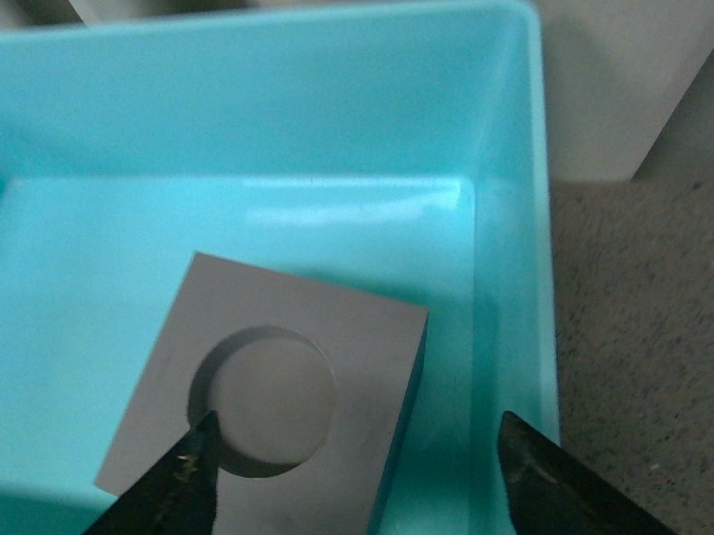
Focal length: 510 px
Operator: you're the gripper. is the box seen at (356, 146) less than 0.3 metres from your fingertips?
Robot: yes
